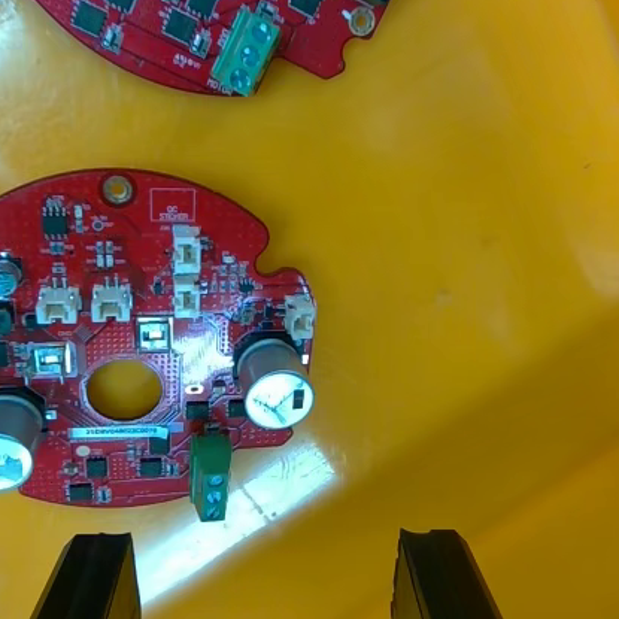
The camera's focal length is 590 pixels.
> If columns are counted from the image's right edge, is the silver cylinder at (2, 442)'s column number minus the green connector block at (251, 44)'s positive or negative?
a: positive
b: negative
a: positive
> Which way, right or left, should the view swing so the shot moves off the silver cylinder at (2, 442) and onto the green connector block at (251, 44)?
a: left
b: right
b: right
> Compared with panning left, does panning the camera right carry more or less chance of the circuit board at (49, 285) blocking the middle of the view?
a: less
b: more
a: less
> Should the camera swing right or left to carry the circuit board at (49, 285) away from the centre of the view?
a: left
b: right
b: right
